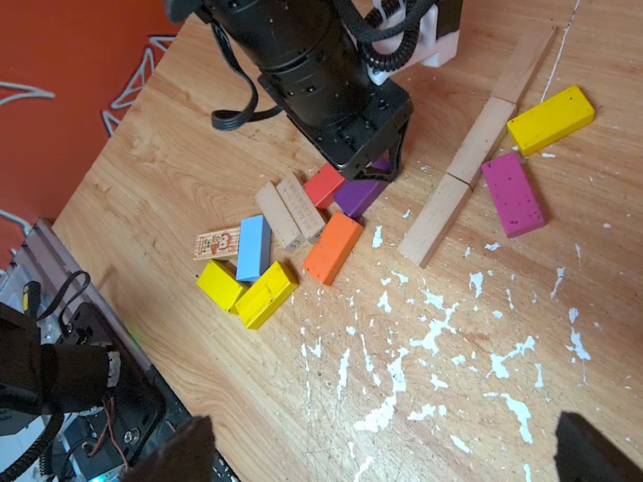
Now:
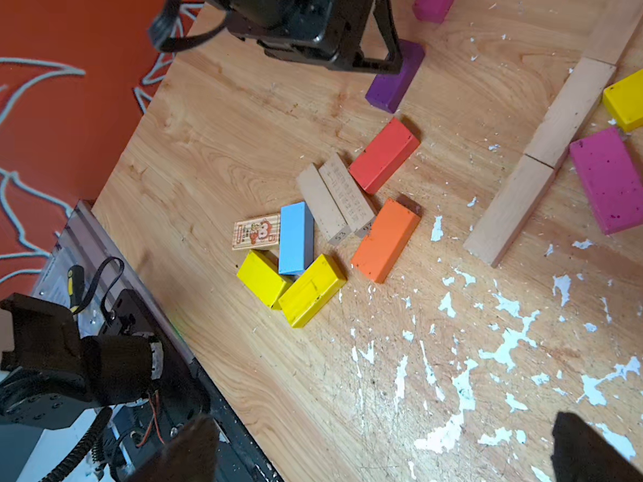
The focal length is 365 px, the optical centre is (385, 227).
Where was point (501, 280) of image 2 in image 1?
[428, 278]
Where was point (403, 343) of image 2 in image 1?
[347, 337]
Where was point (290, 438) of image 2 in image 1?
[242, 432]
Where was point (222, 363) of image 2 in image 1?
[179, 368]
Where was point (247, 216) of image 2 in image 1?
[209, 229]
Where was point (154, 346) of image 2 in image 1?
[112, 355]
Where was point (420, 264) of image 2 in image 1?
[363, 268]
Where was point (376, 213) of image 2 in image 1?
[326, 222]
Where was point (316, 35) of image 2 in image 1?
moved
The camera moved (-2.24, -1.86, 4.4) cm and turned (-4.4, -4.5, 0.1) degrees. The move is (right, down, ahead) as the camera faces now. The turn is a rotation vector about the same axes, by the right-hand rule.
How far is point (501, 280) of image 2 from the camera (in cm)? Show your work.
Same point in image 1: (428, 278)
Lens distortion: small
With the camera's turn undone = (428, 278) rotated by (4.4, 4.5, -0.1) degrees = (457, 250)
Disparity in x = 457 − 501 = -44 px
Pixels from centre = 457 − 385 = 72 px
Depth = (focal length × move right − pixels from centre × move ahead) / disparity = (365 × (-2.24) − 72 × 4.4) / (-44) = (-817.6 − 316.8) / (-44) = -1134.4 / (-44) = 25.8 cm
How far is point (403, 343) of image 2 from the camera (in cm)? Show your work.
Same point in image 1: (347, 337)
Lens distortion: small, but non-square pixels can throw off triangulation
Depth ≈ 28.1 cm
